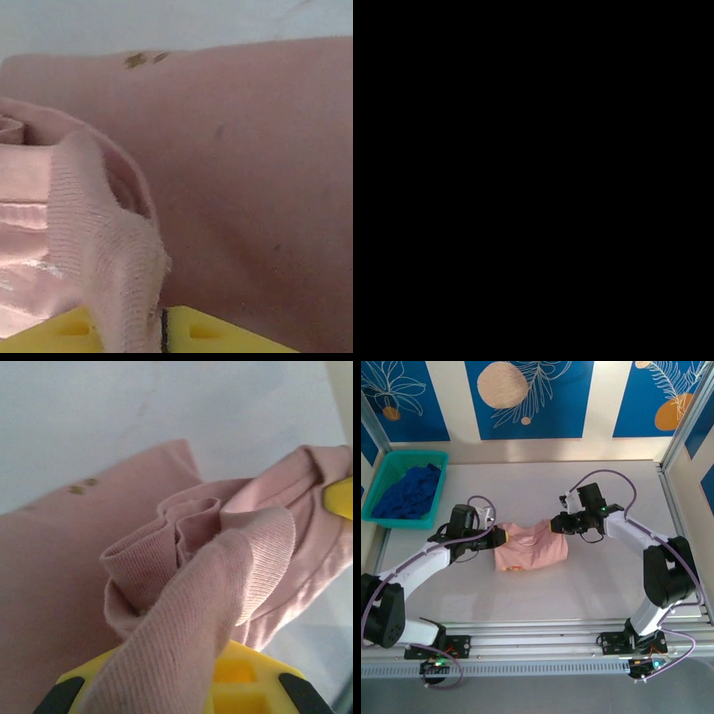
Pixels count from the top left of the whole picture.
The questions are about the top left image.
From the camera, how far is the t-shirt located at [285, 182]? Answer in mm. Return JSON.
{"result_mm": 195}
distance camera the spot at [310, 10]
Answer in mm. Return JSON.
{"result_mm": 200}
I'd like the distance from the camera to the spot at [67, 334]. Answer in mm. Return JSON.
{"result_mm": 79}
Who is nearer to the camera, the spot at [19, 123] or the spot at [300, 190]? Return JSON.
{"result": "spot at [19, 123]"}
